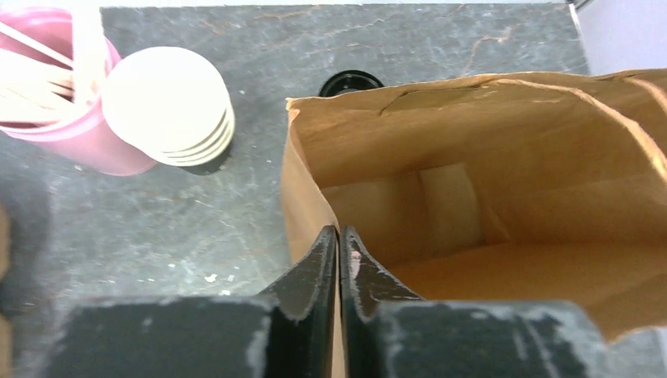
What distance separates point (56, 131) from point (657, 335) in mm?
757

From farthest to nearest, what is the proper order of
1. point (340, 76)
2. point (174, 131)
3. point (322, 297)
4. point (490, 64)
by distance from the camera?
point (490, 64) > point (340, 76) > point (174, 131) > point (322, 297)

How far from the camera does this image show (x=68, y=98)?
317 mm

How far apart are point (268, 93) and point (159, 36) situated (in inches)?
6.04

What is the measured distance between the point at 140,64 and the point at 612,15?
2.196 ft

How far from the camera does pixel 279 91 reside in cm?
45.8

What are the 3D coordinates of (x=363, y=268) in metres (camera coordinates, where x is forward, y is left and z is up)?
(0.097, -0.009, -0.022)

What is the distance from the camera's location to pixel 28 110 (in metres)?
0.28

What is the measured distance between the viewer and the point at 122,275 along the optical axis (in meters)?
0.39

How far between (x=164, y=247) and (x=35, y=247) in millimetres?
133

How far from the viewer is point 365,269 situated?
9.6 centimetres

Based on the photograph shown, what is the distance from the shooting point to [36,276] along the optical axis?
38.1cm

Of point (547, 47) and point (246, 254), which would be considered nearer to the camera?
point (246, 254)

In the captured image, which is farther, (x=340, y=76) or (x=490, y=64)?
(x=490, y=64)

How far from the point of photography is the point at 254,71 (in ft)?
1.50

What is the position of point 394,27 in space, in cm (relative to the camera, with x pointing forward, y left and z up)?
(50.0, -8.8, 23.3)

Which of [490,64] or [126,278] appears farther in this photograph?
[490,64]

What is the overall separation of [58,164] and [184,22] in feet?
0.76

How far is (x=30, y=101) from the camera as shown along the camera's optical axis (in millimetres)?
285

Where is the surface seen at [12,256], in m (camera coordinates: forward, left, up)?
(0.381, 0.346, -0.073)

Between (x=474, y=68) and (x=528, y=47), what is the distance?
0.11 m

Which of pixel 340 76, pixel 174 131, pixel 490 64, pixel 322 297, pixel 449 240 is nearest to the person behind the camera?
pixel 322 297

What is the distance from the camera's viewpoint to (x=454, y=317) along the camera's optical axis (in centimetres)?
3.2
